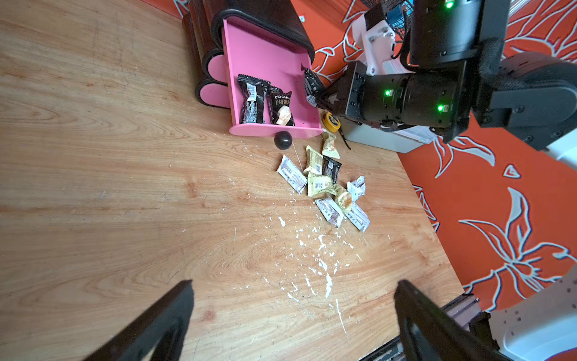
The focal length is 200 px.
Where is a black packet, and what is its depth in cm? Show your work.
Pixel: (255, 87)
Opposite edges: (253, 77), (253, 122)
Span in pixels = 122 - 77 = 45 px
Physical span ≈ 7.1 cm
Distance = focal length * physical span / span in pixels = 200 * 7.1 / 45 = 31.6 cm
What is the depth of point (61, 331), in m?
0.188
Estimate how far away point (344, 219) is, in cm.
47.6
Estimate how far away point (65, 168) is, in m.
0.242
